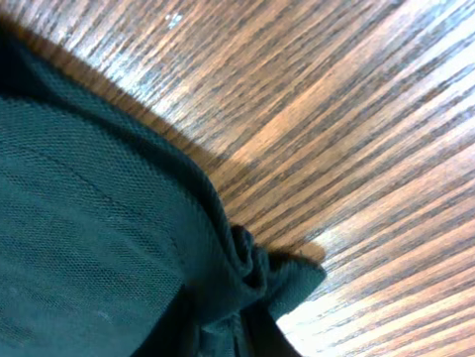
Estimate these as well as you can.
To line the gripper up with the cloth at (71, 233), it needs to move 4.1 cm left.
